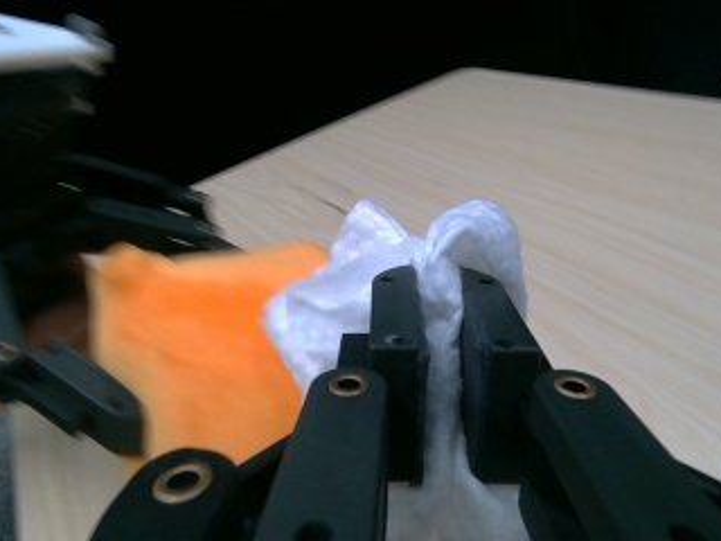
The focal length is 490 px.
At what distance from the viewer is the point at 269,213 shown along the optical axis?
44.5 centimetres

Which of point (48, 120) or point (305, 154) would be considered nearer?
point (48, 120)

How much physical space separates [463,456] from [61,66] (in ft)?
0.62

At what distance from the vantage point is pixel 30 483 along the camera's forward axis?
0.836ft

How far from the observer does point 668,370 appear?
0.22 meters

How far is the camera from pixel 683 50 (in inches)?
54.87

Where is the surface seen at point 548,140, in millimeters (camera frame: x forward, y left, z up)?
(443, -174, 120)

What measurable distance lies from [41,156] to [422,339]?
17.8 centimetres

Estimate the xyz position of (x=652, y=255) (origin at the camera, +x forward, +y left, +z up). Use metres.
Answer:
(0.289, -0.177, 0.009)

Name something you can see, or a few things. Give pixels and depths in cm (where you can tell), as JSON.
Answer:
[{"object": "crumpled white wipe", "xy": [379, 255], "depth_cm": 11.3}, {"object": "plush toy", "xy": [199, 327]}]

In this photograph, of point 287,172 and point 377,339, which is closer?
point 377,339

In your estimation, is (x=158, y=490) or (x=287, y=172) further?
(x=287, y=172)

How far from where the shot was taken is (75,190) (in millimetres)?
197

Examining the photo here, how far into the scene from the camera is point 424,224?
1.223ft

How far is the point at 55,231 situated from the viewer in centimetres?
18.6

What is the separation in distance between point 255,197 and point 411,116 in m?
0.21

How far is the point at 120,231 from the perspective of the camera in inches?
7.70

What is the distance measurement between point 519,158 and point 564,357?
237 millimetres
